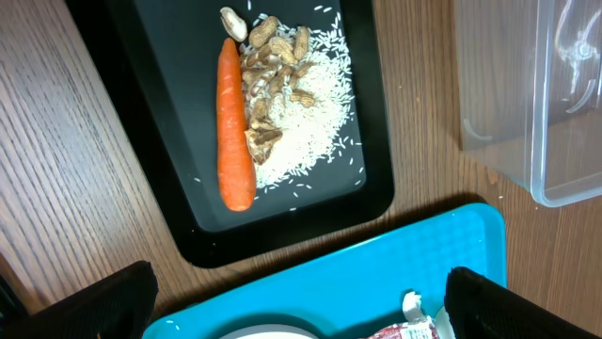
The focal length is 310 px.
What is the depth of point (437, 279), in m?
0.37
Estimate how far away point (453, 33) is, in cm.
27.0
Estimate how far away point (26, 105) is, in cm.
22.5
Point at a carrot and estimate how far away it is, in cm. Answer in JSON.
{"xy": [235, 163], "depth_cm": 24.0}
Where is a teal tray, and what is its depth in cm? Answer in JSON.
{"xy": [333, 297], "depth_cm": 34.5}
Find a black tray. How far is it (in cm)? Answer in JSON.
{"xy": [153, 39], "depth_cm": 22.5}
